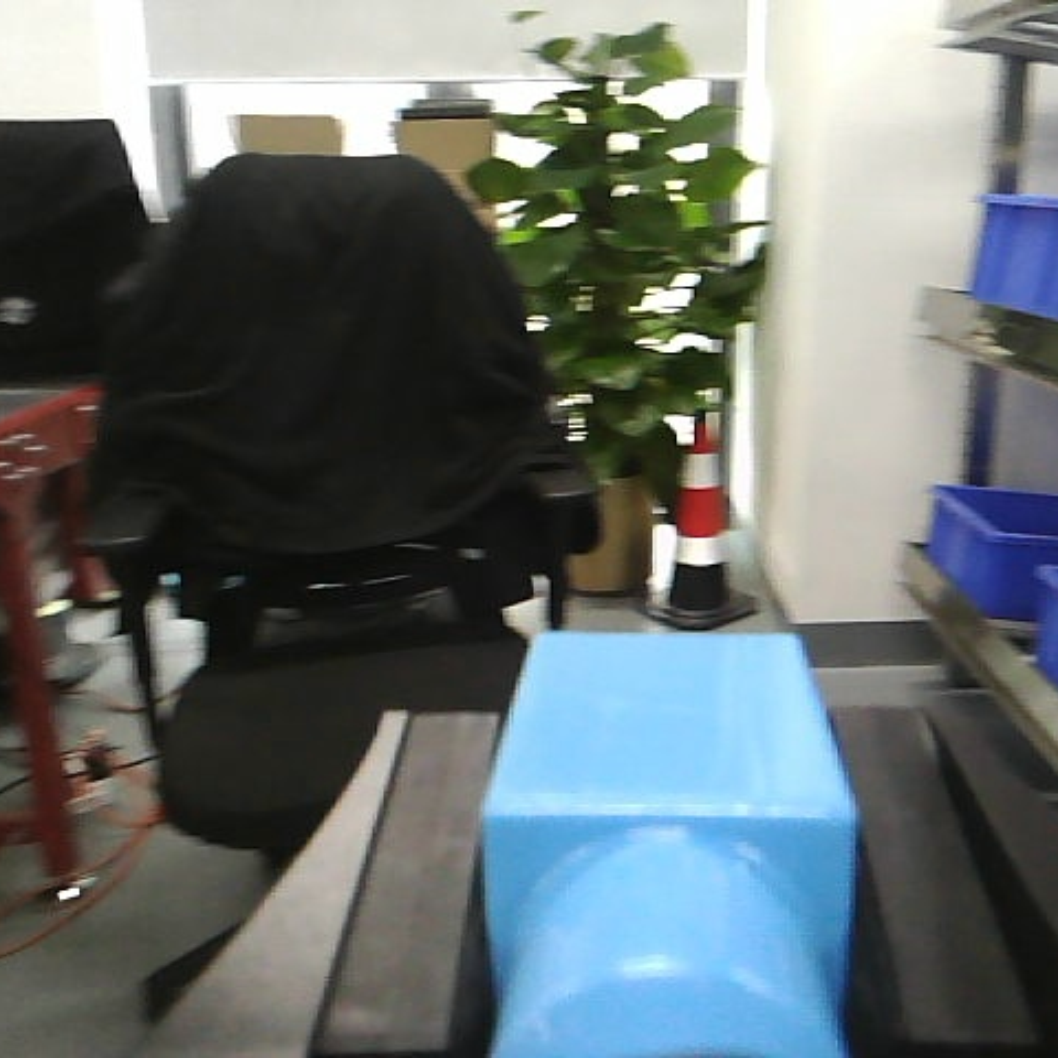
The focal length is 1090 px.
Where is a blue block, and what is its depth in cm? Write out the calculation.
Location: (671, 825)
Edges: (483, 845), (854, 845)
Apparent size = 854 − 483 = 371 px
Actual size ≈ 2.9 cm
Depth = focal length × actual size / apparent size = 1090 × 2.9 / 371 = 8.5 cm
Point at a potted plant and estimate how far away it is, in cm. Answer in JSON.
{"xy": [618, 236], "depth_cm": 249.8}
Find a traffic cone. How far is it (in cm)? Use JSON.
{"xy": [695, 605], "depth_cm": 268.0}
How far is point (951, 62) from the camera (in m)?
2.082
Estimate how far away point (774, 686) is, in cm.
10.4
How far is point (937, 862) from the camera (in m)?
0.088
